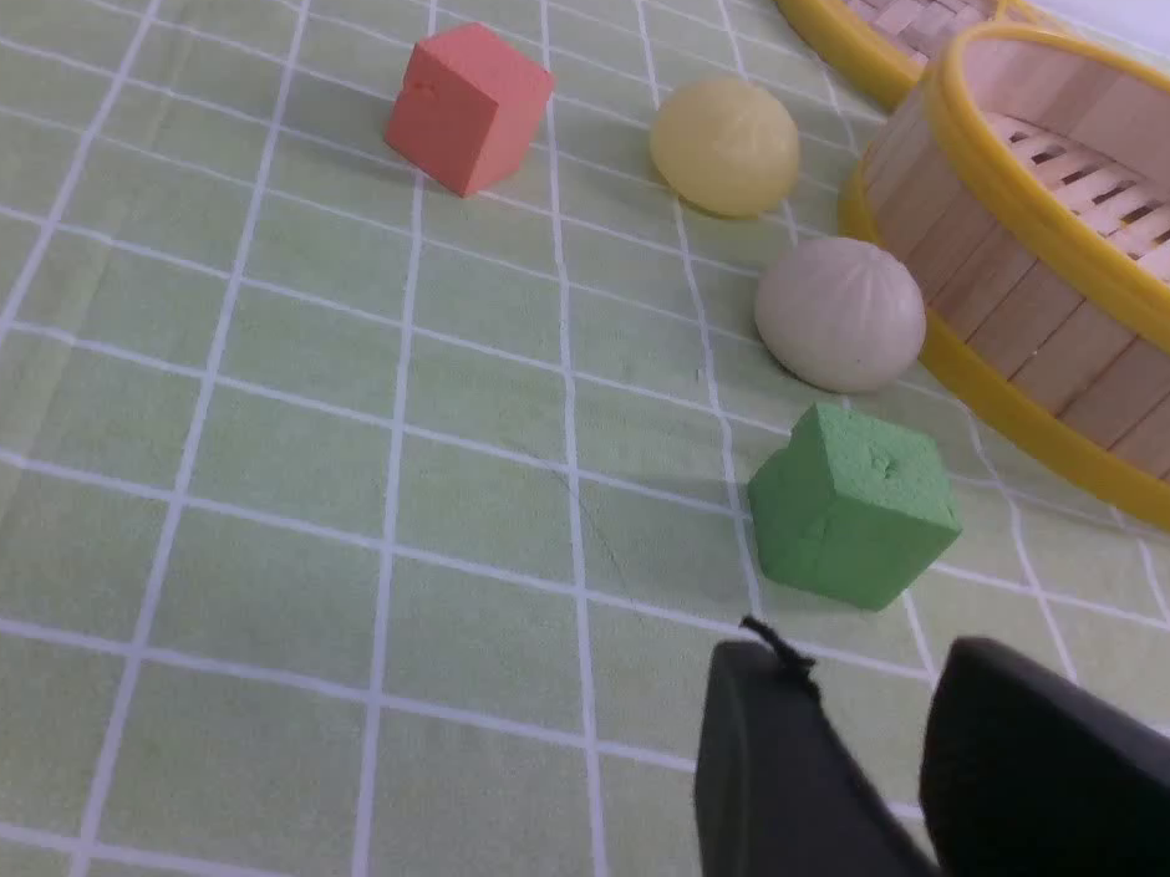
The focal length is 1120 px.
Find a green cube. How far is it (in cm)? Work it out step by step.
Pixel: (851, 508)
Edges: (754, 476), (952, 542)
Size in the image = √((952 - 754)² + (542 - 476)²) = 209 px
Physical size ≈ 5.0 cm
Distance = focal length × physical size / size in the image = 1120 × 5.0 / 209 = 26.8 cm
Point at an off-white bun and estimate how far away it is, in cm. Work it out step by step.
Pixel: (839, 312)
Edges: (781, 253), (902, 374)
Size in the image = √((902 - 781)² + (374 - 253)²) = 171 px
Physical size ≈ 5.2 cm
Distance = focal length × physical size / size in the image = 1120 × 5.2 / 171 = 34.1 cm
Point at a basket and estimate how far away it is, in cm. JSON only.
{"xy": [1031, 319], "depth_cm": 35.2}
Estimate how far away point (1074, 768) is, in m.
0.093
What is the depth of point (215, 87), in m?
0.351
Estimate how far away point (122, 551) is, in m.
0.227
